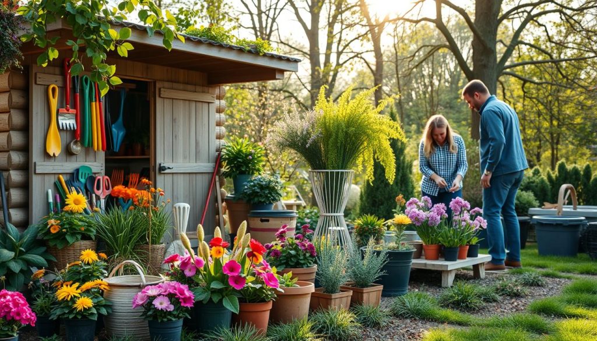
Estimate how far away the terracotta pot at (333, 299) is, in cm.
455.9
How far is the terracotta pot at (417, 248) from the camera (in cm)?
636.3
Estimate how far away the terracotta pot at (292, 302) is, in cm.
421.7
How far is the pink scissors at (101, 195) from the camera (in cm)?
602.3
